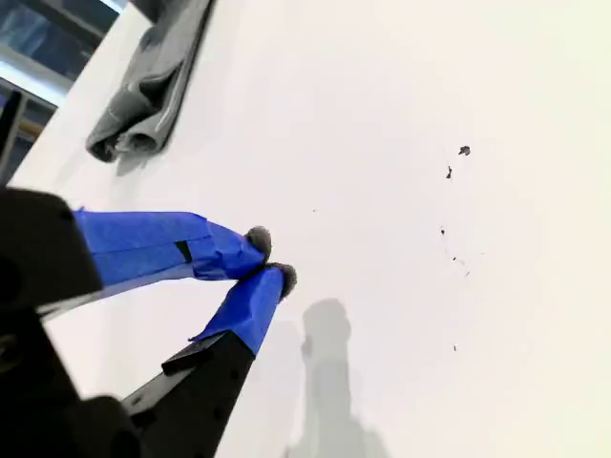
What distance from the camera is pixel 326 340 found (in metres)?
0.168

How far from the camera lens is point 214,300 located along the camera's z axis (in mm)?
217

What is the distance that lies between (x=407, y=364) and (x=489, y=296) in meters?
0.035

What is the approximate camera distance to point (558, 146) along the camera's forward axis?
13.8 centimetres

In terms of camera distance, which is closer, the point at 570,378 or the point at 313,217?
the point at 570,378

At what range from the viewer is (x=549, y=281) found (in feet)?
0.411

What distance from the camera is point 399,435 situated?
0.136 metres

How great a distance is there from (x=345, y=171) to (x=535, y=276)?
0.094 meters

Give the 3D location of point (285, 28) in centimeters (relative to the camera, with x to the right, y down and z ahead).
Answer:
(-1.5, -13.2, 28.6)

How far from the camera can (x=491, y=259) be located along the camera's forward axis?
0.454 feet

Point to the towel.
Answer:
(154,86)

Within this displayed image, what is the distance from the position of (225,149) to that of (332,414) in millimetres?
177

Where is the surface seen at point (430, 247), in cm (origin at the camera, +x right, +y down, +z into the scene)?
(4.3, 0.7, 15.4)

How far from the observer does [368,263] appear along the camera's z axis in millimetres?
168

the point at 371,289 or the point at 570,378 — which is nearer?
the point at 570,378

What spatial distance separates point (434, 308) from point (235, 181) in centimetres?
14.7

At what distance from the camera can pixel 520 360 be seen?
0.122 metres

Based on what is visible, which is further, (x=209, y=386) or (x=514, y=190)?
(x=514, y=190)
